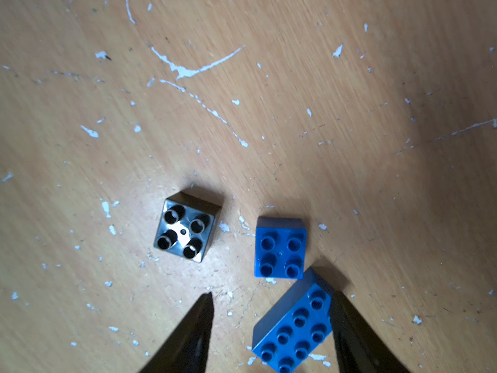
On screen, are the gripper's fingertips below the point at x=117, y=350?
No
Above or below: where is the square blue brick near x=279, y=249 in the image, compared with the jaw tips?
Above
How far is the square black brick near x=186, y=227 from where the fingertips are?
Approximately 64 mm
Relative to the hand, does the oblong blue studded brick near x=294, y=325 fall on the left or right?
Right
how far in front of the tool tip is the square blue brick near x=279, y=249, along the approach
Approximately 37 mm
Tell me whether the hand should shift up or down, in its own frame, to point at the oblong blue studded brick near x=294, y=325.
Down
